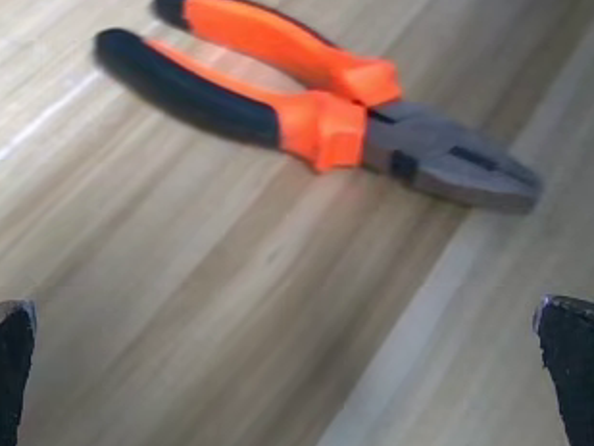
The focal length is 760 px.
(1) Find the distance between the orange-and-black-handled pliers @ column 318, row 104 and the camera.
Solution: 0.242 m
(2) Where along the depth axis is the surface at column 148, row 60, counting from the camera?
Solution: 0.258 m
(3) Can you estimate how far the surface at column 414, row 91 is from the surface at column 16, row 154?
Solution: 0.137 m
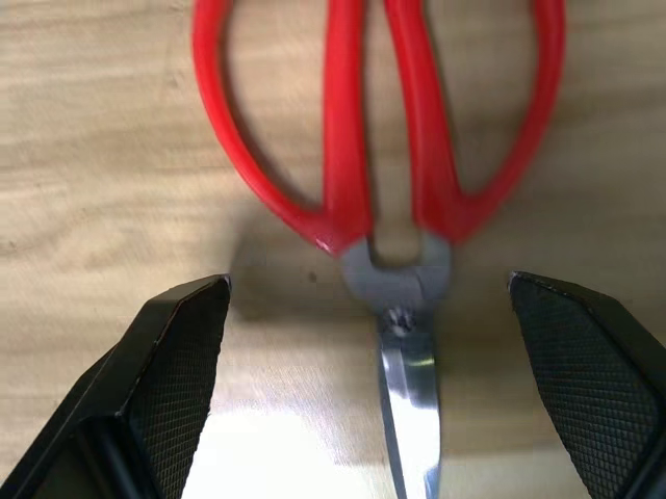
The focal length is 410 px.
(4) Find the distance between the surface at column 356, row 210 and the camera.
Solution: 0.104 m
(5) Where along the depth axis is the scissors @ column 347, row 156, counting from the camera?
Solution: 0.104 m
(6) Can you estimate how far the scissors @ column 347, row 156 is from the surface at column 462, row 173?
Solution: 0.030 m
